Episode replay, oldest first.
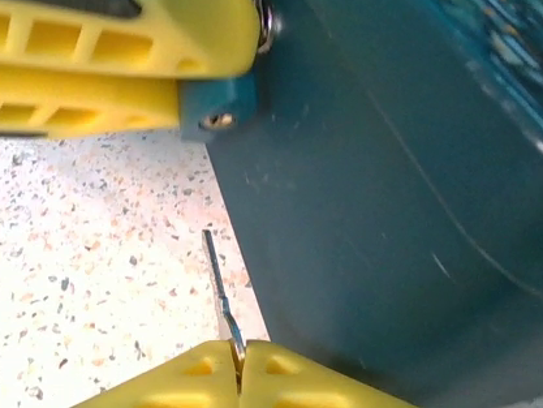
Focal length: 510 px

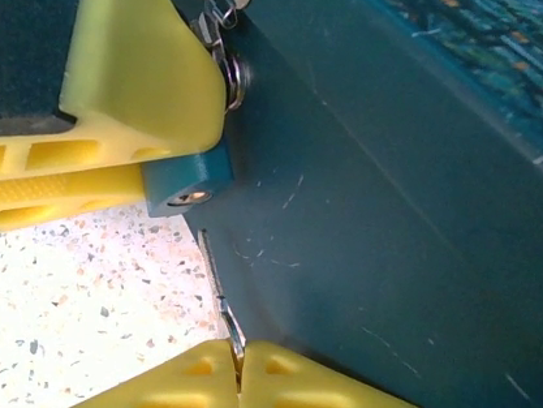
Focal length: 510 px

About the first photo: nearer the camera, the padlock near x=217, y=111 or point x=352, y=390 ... Point x=352, y=390.
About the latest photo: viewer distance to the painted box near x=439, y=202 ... 2.3in.
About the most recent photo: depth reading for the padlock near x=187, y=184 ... 3.6in.
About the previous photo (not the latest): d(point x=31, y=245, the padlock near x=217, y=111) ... 5.0in.
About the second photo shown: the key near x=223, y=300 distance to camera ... 4.7in.
